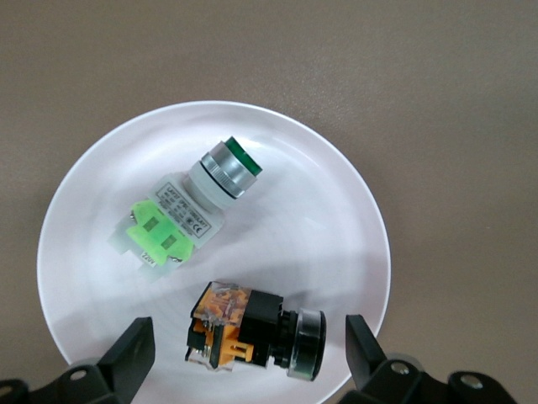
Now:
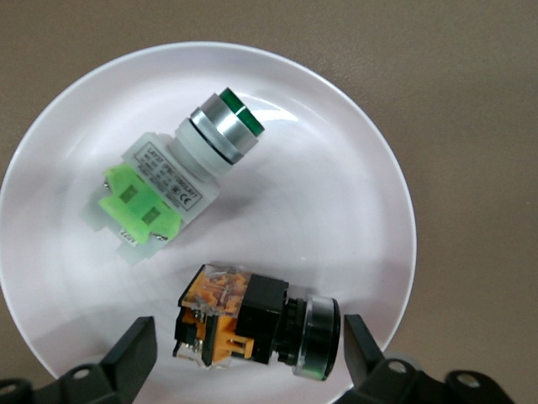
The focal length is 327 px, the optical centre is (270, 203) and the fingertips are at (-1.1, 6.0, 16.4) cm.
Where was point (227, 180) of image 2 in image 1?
[231, 210]
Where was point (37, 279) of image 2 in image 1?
[68, 293]
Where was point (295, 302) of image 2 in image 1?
[288, 314]
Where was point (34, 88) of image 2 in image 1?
[72, 134]
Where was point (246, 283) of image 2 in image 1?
[247, 297]
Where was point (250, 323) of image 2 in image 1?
[250, 332]
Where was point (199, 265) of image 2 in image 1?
[207, 282]
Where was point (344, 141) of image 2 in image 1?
[328, 177]
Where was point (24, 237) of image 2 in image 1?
[59, 258]
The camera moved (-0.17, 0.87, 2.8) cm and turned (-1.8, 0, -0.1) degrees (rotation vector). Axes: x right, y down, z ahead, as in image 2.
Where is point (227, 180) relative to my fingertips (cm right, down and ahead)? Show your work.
Same point in image 1: (231, 210)
Lens distortion: small
Corrected for the turn = (231, 210) rotated by (1.8, 0, 0.1) degrees = (231, 200)
Parallax in y = 200 - 180 = 20 px
Pixels from centre = 200 - 203 = -3 px
Depth = (focal length × move down - pixels from centre × move ahead) / parallax = (327 × 0.87 - (-3) × 2.8) / 20 = (284.49 - (-8.4)) / 20 = 292.89 / 20 = 14.6 cm
Right of the camera = (x - centre x) × depth / focal length = (227 - 270) × 14.6 / 327 = -1.9 cm
Down from the camera = (y - centre y) × depth / focal length = (180 - 203) × 14.6 / 327 = -1.0 cm
Offset = (right, down, depth) - fingertips = (-1.9, -1.0, 14.6) - (-1.1, 6.0, 16.4) = (-0.8, -7.0, -1.8) cm
Is that point where the fingertips would close? no
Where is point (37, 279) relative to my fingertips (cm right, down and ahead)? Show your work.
Same point in image 1: (68, 293)
Lens distortion: small
Corrected for the turn = (68, 293) rotated by (1.8, 0, 0.1) degrees = (69, 282)
Parallax in x = 69 - 37 = 32 px
Pixels from centre = 69 - 270 = -201 px
Depth = (focal length × move right - pixels from centre × move ahead) / parallax = (327 × (-0.17) - (-201) × 2.8) / 32 = (-55.59 - (-562.8)) / 32 = 507.21 / 32 = 15.9 cm
Right of the camera ≈ -11.6 cm
Down from the camera ≈ 3.8 cm
Offset = (right, down, depth) - fingertips = (-11.6, 3.8, 15.9) - (-1.1, 6.0, 16.4) = (-10.5, -2.2, -0.5) cm
Is that point where the fingertips would close? no
